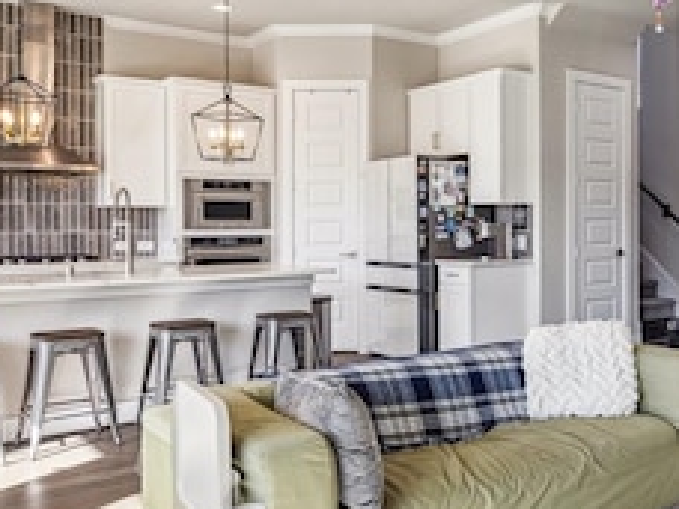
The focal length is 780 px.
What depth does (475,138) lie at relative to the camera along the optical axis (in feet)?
21.6

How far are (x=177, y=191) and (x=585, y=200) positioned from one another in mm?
3640

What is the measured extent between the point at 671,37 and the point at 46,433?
6.37 m

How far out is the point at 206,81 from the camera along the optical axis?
25.4ft

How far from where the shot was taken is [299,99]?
7.59 meters

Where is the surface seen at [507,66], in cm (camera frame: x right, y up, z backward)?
(148, 165, -666)

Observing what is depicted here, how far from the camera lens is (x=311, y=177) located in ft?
24.8

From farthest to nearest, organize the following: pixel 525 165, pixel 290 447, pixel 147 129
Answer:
pixel 147 129, pixel 525 165, pixel 290 447

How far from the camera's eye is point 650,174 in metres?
7.88

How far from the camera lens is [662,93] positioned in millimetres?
7889

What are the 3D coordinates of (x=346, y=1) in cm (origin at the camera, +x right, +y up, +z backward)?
(12, 211, -668)

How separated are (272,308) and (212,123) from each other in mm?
2601

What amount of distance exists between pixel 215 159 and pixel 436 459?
17.6 feet

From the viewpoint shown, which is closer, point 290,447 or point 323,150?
point 290,447

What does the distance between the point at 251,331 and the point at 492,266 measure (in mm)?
2029

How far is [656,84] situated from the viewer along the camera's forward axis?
26.1ft

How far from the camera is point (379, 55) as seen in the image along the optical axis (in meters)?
7.44

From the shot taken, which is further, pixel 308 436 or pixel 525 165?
pixel 525 165

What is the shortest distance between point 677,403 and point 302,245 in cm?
505

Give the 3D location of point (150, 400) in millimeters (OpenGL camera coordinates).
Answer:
(-1025, -866, -5260)

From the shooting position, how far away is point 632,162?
679cm

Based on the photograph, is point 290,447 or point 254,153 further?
point 254,153

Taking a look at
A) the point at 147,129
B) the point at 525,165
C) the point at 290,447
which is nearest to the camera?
the point at 290,447
